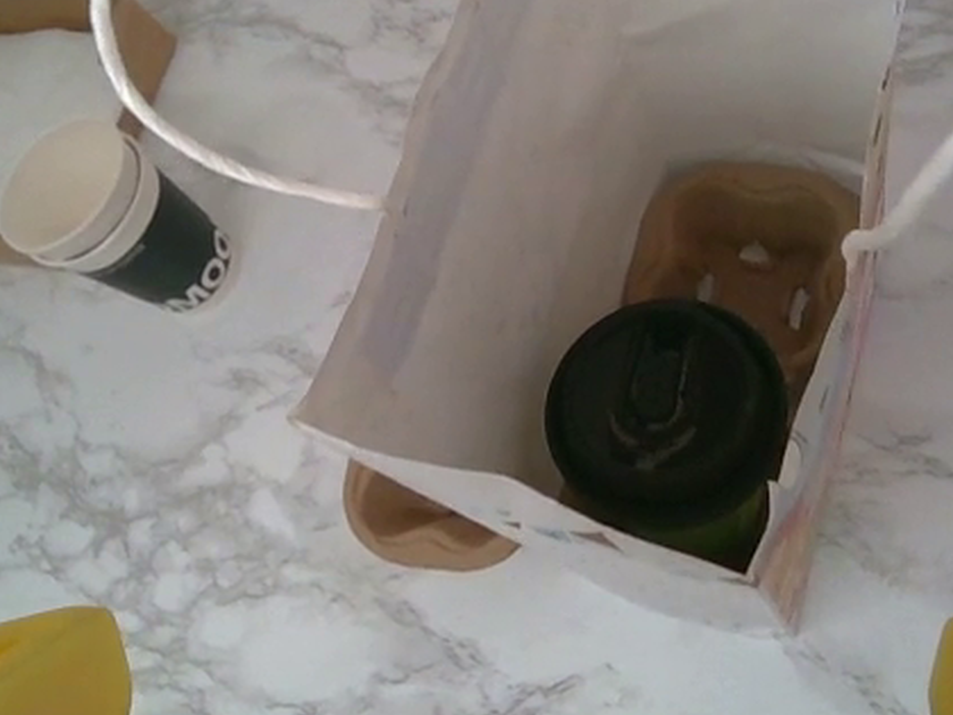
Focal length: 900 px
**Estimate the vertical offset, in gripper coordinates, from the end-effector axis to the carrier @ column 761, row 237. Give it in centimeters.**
down 8.6 centimeters

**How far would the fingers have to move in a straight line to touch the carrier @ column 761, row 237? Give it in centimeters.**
39.7 centimeters

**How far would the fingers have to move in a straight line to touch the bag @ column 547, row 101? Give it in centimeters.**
26.4 centimeters

